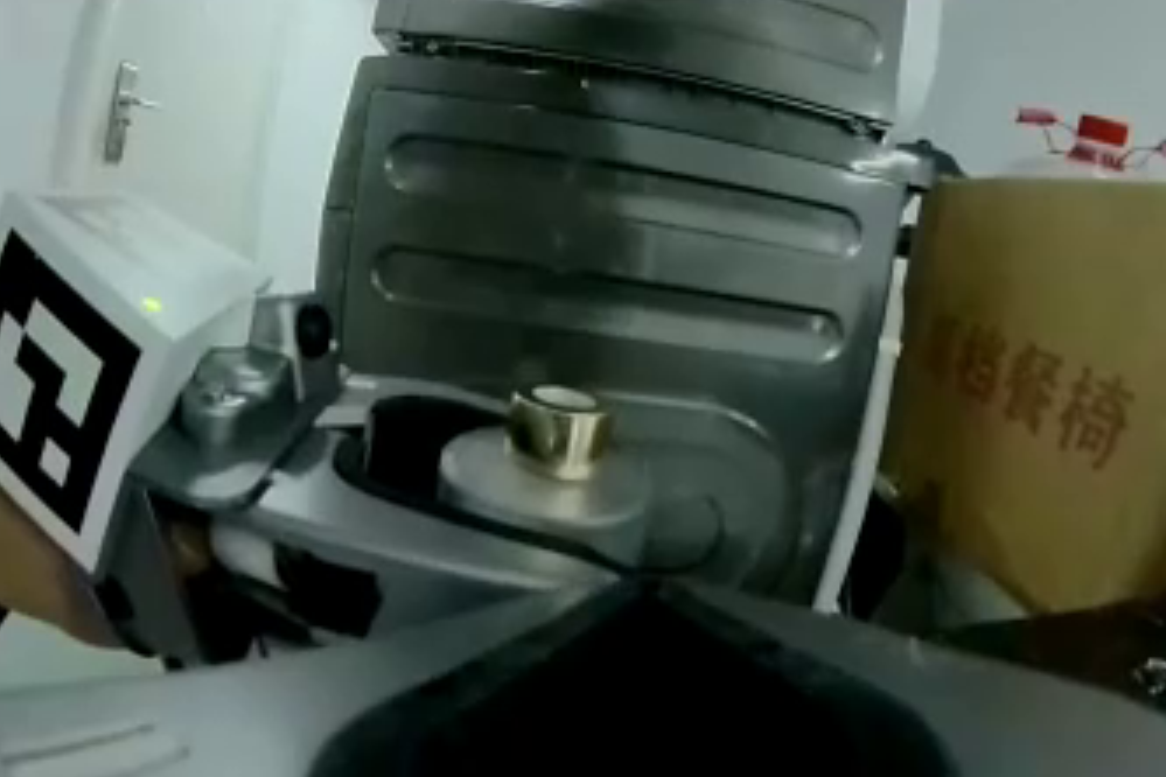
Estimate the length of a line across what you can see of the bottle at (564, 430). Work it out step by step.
Actual size ≈ 2.8 cm
Edge pixels: (509, 417), (601, 440)
Apparent size = √((601 - 509)² + (440 - 417)²) = 95 px
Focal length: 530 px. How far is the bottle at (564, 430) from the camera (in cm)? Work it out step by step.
Distance = focal length · actual size / apparent size = 530 · 2.8 / 95 = 15.6 cm
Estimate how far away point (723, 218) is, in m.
0.429
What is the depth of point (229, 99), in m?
1.746
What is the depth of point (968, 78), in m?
1.316
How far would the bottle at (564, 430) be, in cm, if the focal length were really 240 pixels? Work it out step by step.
Distance = focal length · actual size / apparent size = 240 · 2.8 / 95 = 7.1 cm
